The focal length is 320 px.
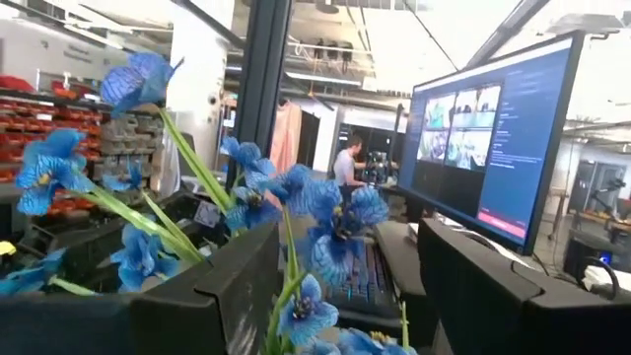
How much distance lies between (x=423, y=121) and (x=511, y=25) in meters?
1.906

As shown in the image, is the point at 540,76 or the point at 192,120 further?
the point at 192,120

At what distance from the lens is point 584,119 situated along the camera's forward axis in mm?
4304

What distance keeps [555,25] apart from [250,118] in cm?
379.0

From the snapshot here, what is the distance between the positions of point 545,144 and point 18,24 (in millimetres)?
5186

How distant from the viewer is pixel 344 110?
201.14 inches

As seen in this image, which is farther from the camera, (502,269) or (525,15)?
(525,15)

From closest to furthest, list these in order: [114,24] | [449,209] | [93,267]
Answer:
[93,267], [449,209], [114,24]

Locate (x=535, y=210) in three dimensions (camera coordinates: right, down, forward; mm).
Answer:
(404, 58, 592)

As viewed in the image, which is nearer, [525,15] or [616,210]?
[525,15]

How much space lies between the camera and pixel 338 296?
2.246 ft

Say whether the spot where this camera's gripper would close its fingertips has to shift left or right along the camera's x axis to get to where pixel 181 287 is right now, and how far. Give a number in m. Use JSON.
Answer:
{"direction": "left", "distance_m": 0.037}

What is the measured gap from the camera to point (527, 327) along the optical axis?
0.056 metres

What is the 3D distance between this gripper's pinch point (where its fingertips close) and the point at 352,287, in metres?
0.659

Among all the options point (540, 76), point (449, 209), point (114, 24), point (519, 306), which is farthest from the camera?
point (114, 24)

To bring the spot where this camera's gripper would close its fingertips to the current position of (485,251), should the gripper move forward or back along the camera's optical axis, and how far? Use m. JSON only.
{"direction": "back", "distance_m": 0.030}

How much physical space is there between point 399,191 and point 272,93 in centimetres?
96.5

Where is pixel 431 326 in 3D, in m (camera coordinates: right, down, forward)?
(0.239, 0.316, 0.681)

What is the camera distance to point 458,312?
0.079 metres

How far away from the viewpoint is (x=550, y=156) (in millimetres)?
572

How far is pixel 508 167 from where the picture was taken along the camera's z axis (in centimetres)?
66.8

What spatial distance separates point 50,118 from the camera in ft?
8.675

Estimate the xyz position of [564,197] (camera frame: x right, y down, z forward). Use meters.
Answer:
(3.422, 0.254, 4.420)

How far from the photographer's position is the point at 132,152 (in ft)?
11.413

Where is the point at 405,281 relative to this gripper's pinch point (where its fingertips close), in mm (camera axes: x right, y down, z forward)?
(179, 207, 594)

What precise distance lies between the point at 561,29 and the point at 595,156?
2.174 metres
